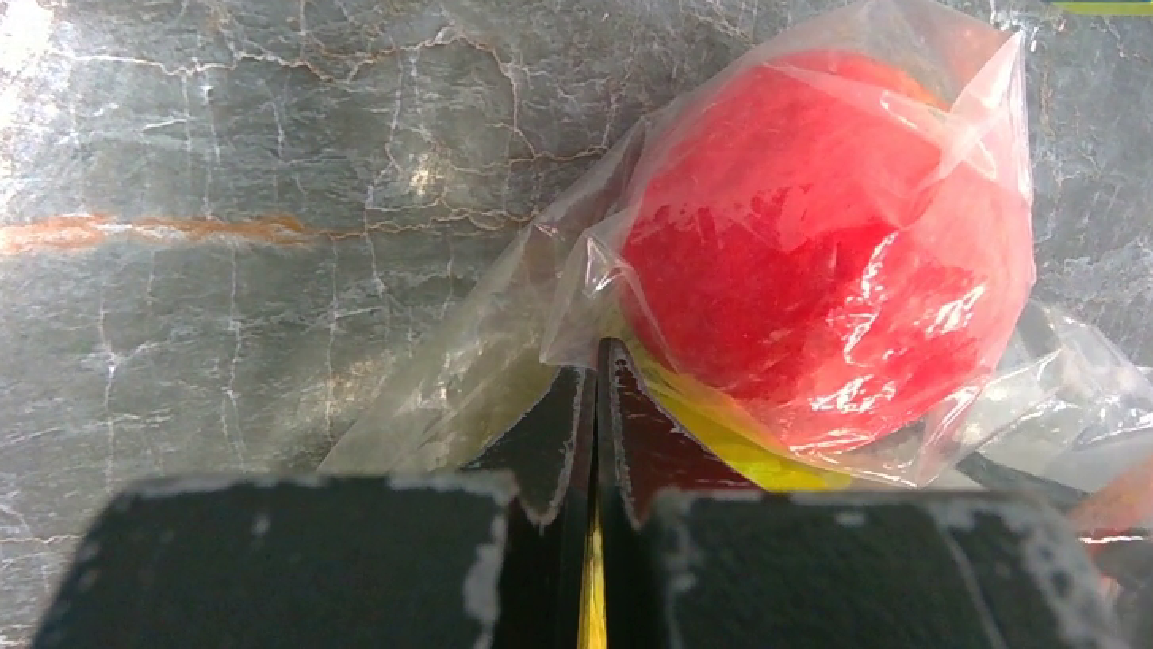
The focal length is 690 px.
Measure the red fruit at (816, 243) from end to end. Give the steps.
True size: about 7.3 cm
Edges: (652, 157), (1005, 342)
Apparent size = sqrt((1005 - 652)^2 + (342 - 157)^2) = 399 px
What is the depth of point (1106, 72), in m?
0.258
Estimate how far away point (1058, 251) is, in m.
0.284
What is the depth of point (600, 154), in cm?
16.3
